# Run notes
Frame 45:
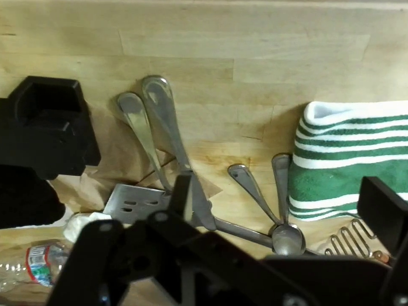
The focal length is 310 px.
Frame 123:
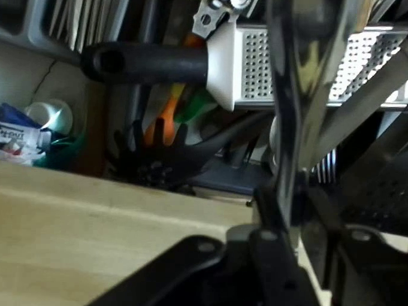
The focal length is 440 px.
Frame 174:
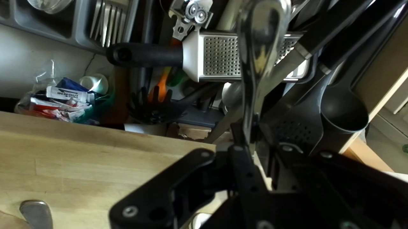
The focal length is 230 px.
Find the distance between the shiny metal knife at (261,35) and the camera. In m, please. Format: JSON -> {"answer_m": 0.117}
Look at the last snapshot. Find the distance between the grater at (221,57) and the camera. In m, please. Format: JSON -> {"answer_m": 0.304}
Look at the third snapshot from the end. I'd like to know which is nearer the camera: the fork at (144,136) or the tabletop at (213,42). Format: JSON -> {"answer": "tabletop"}
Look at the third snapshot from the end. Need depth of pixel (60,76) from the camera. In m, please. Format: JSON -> {"answer_m": 0.279}
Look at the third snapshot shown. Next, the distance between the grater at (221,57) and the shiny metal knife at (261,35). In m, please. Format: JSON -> {"answer_m": 0.191}
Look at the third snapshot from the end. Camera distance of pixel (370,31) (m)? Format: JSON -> {"answer_m": 0.233}
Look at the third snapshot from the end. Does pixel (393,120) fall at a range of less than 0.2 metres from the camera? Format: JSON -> {"answer": false}
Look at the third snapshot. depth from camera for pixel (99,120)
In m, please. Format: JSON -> {"answer_m": 0.358}
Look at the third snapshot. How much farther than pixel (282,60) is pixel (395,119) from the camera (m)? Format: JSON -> {"answer_m": 0.536}
